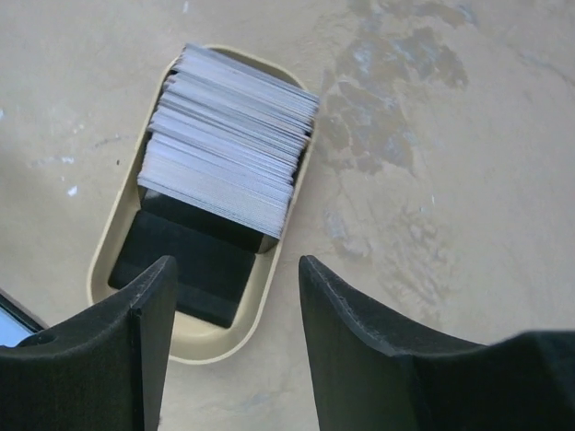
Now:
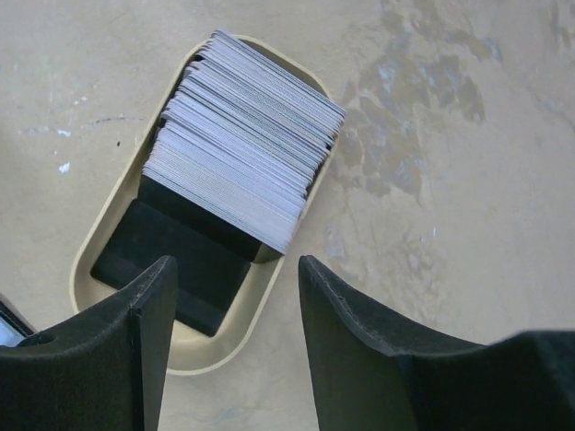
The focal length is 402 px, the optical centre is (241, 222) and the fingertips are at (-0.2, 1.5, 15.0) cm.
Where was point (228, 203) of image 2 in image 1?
[221, 200]
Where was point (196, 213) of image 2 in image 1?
[194, 213]
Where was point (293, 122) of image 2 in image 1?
[270, 116]
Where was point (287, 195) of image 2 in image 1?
[274, 184]
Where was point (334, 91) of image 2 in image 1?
[311, 81]
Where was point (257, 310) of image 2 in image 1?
[262, 300]
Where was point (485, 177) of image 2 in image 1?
[477, 139]
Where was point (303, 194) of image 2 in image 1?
[289, 181]
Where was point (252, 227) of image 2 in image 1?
[245, 218]
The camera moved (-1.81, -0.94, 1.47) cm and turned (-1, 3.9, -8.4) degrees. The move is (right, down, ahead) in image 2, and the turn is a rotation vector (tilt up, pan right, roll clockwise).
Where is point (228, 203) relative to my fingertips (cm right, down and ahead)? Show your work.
In image 1: (221, 200)
Lens distortion: small
Without the rotation = (221, 200) rotated by (1, -3.9, 8.4) degrees = (197, 188)
Parallax in x = 197 - 228 = -31 px
Pixels from centre = 197 - 241 = -44 px
Depth = (focal length * move right - pixels from centre * move ahead) / parallax = (402 * (-1.81) - (-44) * 1.47) / (-31) = (-727.62 - (-64.68)) / (-31) = -662.94 / (-31) = 21.4 cm
Right of the camera = (x - centre x) * depth / focal length = (228 - 241) * 21.4 / 402 = -0.7 cm
Down from the camera = (y - centre y) * depth / focal length = (203 - 222) * 21.4 / 402 = -1.0 cm
From the fingertips = (right, down, depth) - fingertips = (-0.7, -1.0, 21.4) - (-0.2, 1.5, 15.0) = (-0.5, -2.5, 6.4) cm
Between the fingers? no
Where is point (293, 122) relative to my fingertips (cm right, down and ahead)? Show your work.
In image 1: (270, 116)
Lens distortion: small
Without the rotation = (270, 116) rotated by (1, -3.9, 8.4) degrees = (258, 112)
Parallax in x = 258 - 293 = -35 px
Pixels from centre = 258 - 241 = 17 px
Depth = (focal length * move right - pixels from centre * move ahead) / parallax = (402 * (-1.81) - 17 * 1.47) / (-35) = (-727.62 - 24.99) / (-35) = -752.61 / (-35) = 21.5 cm
Right of the camera = (x - centre x) * depth / focal length = (293 - 241) * 21.5 / 402 = 2.8 cm
Down from the camera = (y - centre y) * depth / focal length = (122 - 222) * 21.5 / 402 = -5.3 cm
From the fingertips = (right, down, depth) - fingertips = (2.8, -5.3, 21.5) - (-0.2, 1.5, 15.0) = (3.0, -6.8, 6.5) cm
Between the fingers? no
